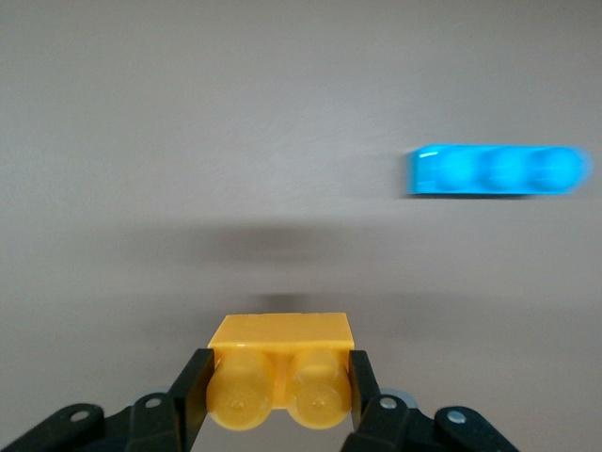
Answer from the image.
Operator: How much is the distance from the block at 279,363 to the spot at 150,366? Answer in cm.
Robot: Roughly 16.9 cm in a straight line.
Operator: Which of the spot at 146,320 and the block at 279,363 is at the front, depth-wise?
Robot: That's the block at 279,363.
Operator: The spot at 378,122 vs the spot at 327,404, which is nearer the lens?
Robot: The closer one is the spot at 327,404.
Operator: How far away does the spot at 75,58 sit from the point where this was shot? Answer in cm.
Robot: 24.9 cm, roughly.
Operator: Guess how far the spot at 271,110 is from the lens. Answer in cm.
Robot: 25.5 cm.
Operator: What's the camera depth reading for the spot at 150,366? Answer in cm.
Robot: 27.7 cm.
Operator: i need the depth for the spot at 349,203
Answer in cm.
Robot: Somewhere near 26.4 cm.
